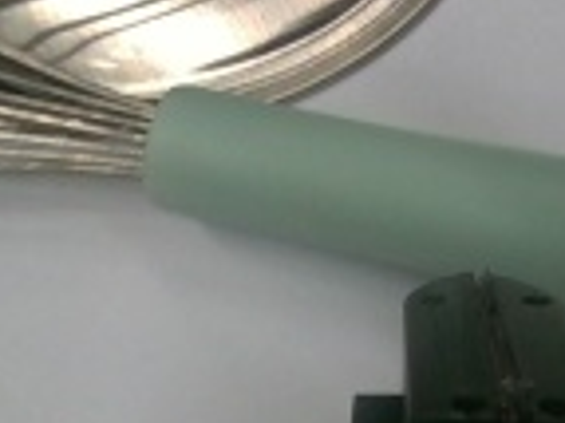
does pixel (416, 25) exceed 29 cm in distance from the camera
Options: No | Yes
No
does pixel (341, 108) exceed 9 cm in distance from the camera
Options: Yes | No
Yes
does pixel (136, 369) exceed 40 cm in distance from the camera
Options: No | Yes
No
does pixel (203, 168) exceed 30 cm in distance from the camera
Options: No | Yes
No
does the handle @ (503, 211) exceed 30 cm in distance from the camera
Options: Yes | No
No
